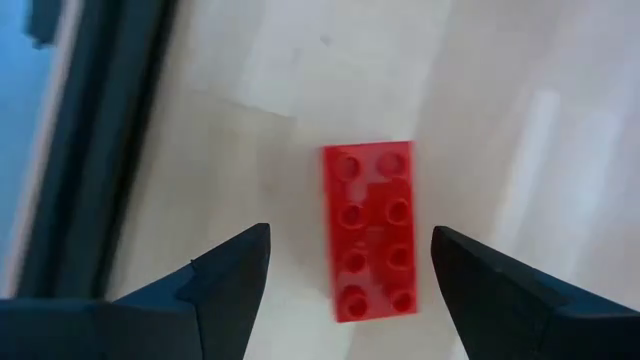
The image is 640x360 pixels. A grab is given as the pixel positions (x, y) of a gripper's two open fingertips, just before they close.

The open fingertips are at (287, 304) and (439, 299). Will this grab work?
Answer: Yes

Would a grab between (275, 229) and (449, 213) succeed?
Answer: Yes

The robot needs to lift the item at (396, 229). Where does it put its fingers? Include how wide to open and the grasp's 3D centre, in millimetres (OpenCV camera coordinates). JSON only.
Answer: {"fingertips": [[297, 231], [429, 220]], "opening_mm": 53, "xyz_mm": [17, 17, 128]}

